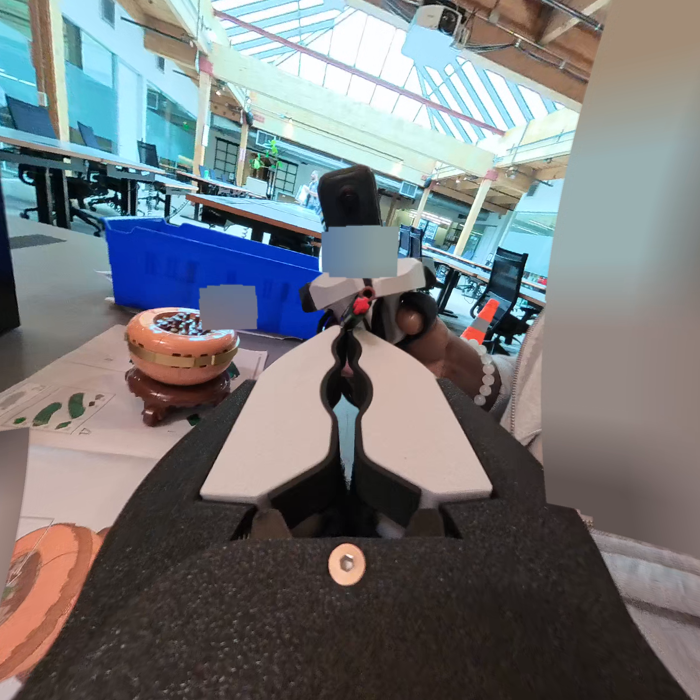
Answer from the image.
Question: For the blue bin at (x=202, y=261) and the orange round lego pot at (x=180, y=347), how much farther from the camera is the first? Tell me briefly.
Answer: Approximately 0.16 m.

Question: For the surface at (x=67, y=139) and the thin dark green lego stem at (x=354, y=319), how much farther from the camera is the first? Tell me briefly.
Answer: Approximately 3.44 m.

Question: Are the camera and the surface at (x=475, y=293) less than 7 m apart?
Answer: Yes

